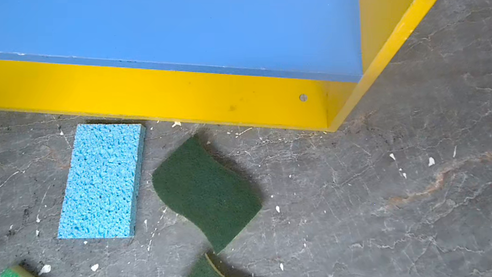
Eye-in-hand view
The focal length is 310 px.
**If the light blue sponge @ [109, 147] is pushed straight away from the green sponge @ [197, 187], which way does the light blue sponge @ [109, 147] slide in the image, left or right?**
Left.

**Suppose a light puff of air blows the green sponge @ [197, 187] slightly toward the camera's right. Do the green sponge @ [197, 187] and the light blue sponge @ [109, 147] end up closer together or further apart?**
Further apart.

